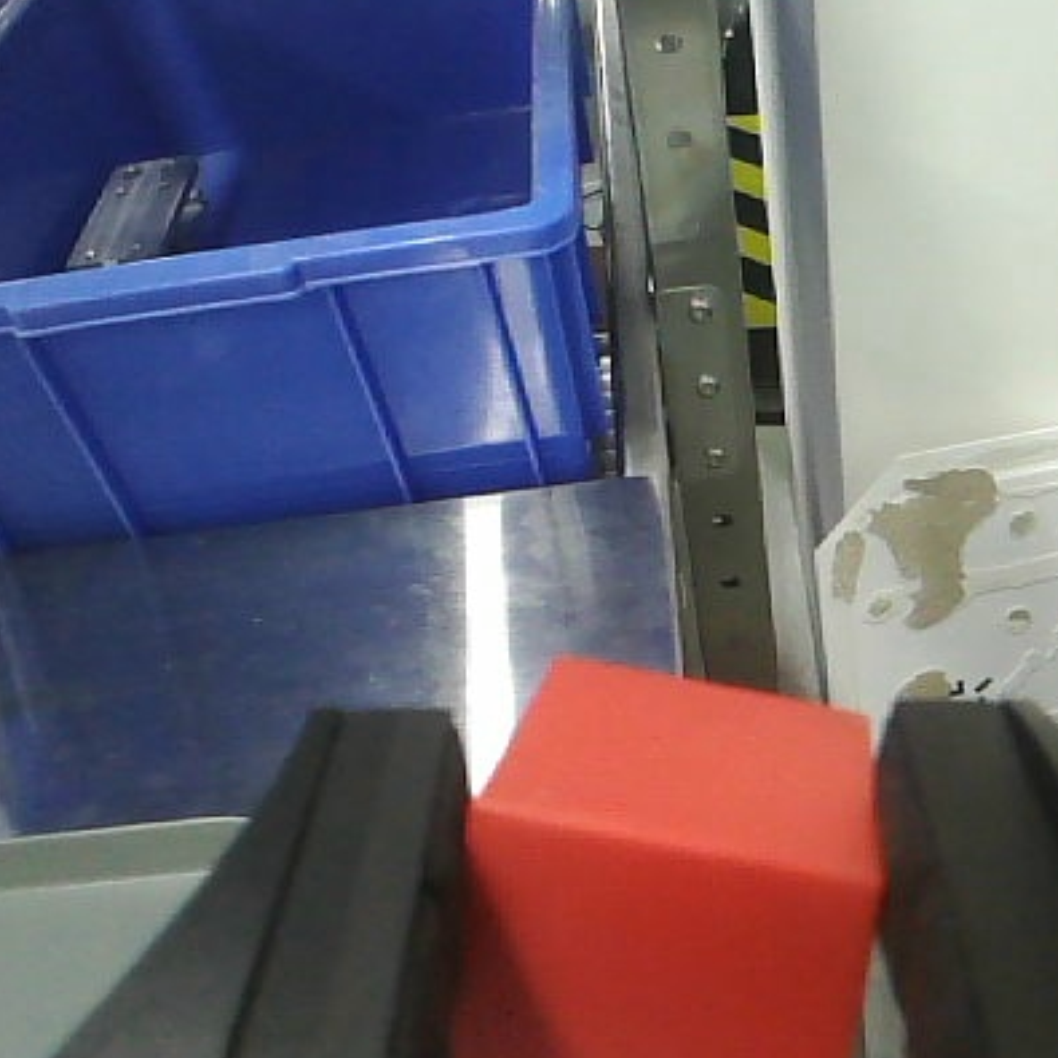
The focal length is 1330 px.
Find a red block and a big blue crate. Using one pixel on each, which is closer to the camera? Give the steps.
Red block: pixel (678, 869), depth ≈ 9.3 cm
Big blue crate: pixel (368, 338), depth ≈ 57.6 cm
Comparison: 9.3 < 57.6
Closer to the camera: red block
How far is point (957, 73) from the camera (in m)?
0.742
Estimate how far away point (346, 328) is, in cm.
56.6
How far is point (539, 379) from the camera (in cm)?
59.7
